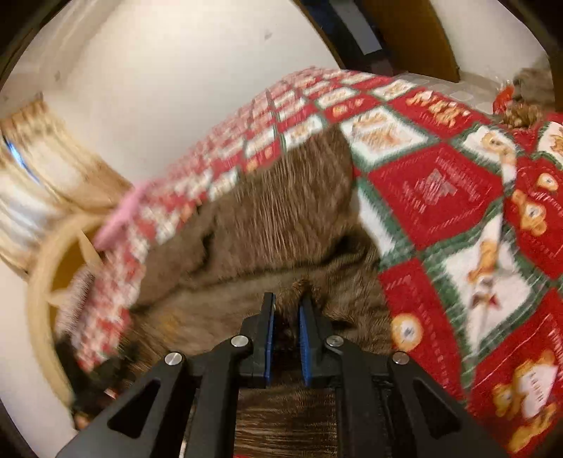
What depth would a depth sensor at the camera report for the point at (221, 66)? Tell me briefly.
The point at (221, 66) lies at roughly 1.51 m from the camera.
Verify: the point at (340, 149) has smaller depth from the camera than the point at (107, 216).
yep
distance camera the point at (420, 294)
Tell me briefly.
In this image, the depth of the point at (420, 294) is roughly 0.11 m.
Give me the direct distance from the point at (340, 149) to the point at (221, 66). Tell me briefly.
distance from the point at (340, 149) to the point at (221, 66) is roughly 2.15 m
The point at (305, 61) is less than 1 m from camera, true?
nope
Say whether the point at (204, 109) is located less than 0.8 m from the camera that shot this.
nope
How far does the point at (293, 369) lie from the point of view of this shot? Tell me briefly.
The point at (293, 369) lies at roughly 0.12 m from the camera.
